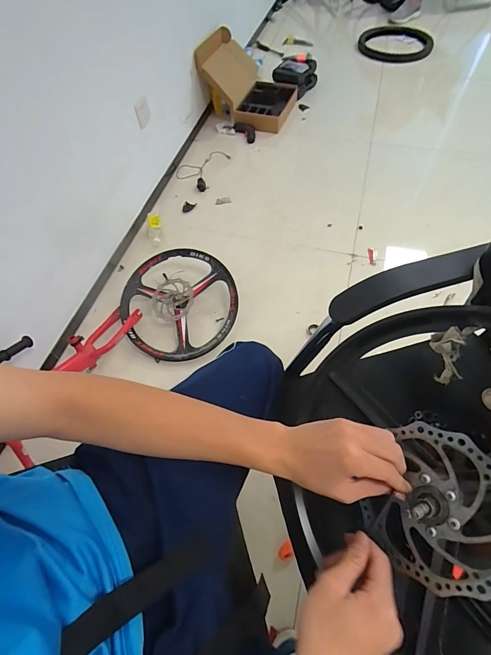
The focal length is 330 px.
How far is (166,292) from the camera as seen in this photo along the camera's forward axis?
3.878 feet

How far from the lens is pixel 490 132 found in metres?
1.90

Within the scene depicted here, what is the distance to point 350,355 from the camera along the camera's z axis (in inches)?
18.54

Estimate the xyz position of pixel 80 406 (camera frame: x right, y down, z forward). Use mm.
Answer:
(-153, 73, 308)

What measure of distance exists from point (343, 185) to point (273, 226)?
0.41 meters

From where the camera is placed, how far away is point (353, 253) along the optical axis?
1357 mm

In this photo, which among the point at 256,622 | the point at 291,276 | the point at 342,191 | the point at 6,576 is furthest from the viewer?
the point at 342,191

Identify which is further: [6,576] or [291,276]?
[291,276]

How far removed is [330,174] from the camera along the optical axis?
1.62m

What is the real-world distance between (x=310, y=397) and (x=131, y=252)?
120.6 cm

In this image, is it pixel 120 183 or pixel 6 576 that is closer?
pixel 6 576

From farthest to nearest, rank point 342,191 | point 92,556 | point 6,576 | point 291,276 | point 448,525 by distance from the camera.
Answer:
point 342,191
point 291,276
point 92,556
point 448,525
point 6,576

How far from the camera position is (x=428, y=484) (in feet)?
1.10

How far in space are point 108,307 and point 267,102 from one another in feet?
4.95

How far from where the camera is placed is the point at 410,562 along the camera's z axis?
339 mm

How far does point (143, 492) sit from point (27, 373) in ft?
0.71

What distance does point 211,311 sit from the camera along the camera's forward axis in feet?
4.17

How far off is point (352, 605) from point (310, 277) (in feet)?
3.69

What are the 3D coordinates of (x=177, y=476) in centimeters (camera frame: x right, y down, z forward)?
(-9.2, 20.1, 45.0)

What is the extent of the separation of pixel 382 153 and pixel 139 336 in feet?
5.17

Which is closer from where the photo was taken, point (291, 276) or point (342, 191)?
point (291, 276)

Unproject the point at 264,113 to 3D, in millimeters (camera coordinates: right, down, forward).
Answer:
(103, -1176, 1838)

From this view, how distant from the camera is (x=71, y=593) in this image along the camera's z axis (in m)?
0.32
